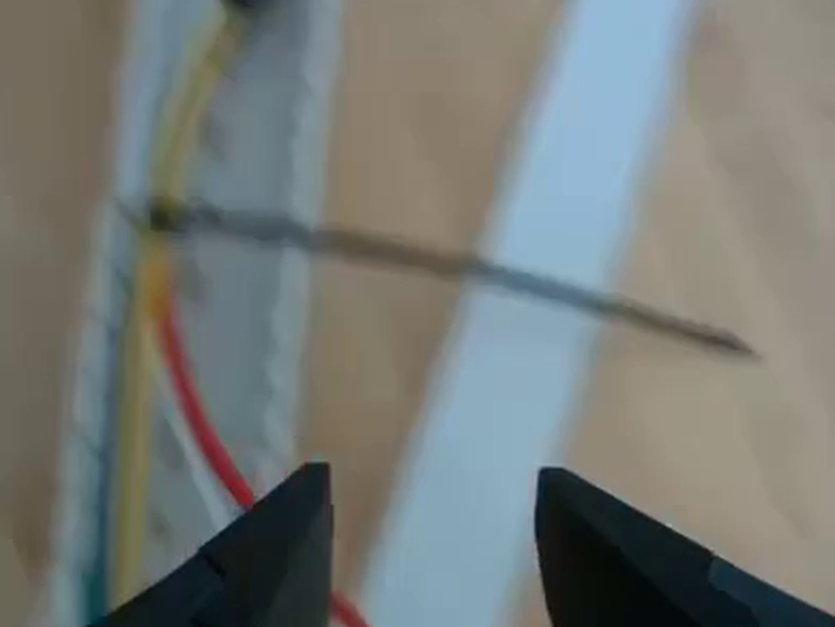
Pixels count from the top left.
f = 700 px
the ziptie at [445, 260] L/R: right
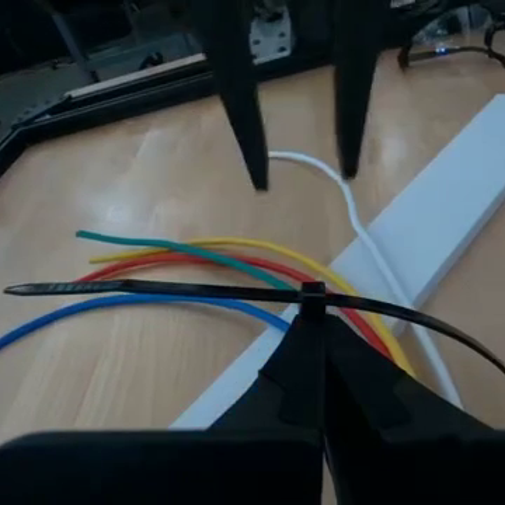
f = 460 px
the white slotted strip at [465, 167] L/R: right
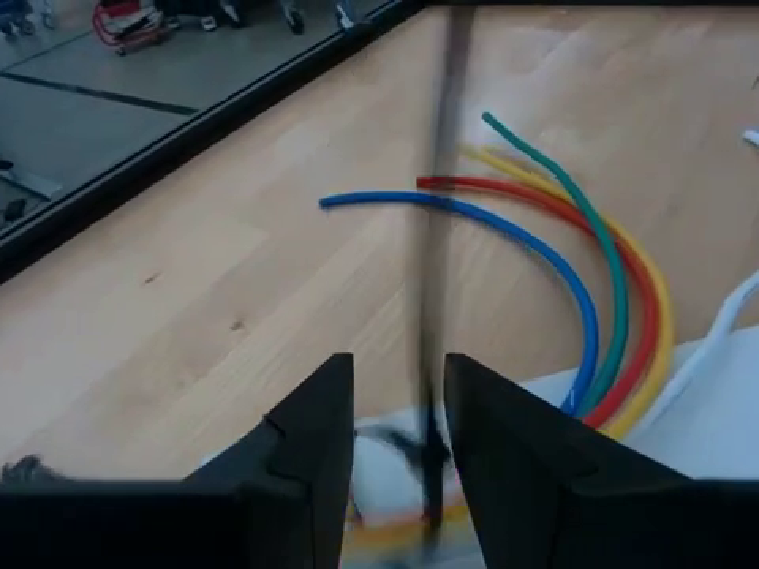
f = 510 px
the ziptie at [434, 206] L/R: right
